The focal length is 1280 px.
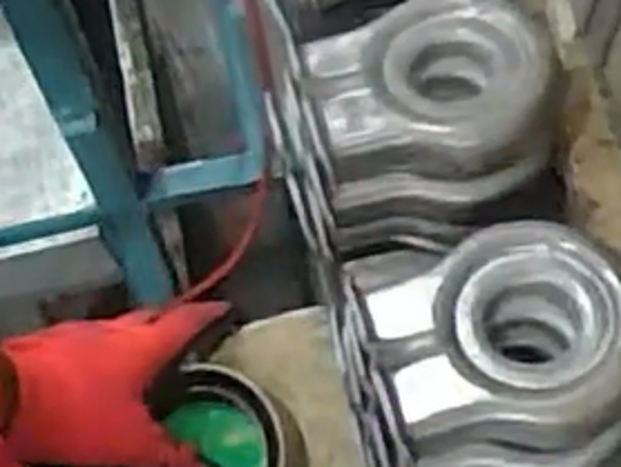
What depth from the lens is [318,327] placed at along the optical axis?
25.63 inches

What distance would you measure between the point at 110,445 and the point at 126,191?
561 mm

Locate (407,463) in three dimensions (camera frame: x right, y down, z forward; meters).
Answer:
(0.041, 0.096, 0.546)

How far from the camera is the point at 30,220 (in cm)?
111.1

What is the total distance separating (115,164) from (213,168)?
87 millimetres

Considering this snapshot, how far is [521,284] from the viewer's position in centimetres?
58.2

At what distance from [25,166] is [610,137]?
0.644 m

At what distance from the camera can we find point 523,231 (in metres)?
0.582

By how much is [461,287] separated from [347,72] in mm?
118

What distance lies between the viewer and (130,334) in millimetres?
608

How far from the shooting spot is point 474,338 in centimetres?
56.2

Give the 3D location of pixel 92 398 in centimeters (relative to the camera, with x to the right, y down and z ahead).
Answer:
(-9.5, 7.2, 56.5)

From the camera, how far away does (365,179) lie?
599 millimetres

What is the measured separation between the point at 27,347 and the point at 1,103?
2.008 ft

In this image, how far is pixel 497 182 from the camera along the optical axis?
1.976ft

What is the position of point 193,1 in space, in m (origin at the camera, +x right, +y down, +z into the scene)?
(-0.178, -0.352, 1.927)

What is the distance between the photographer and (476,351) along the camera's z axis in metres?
0.559

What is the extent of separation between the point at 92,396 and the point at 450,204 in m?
0.187
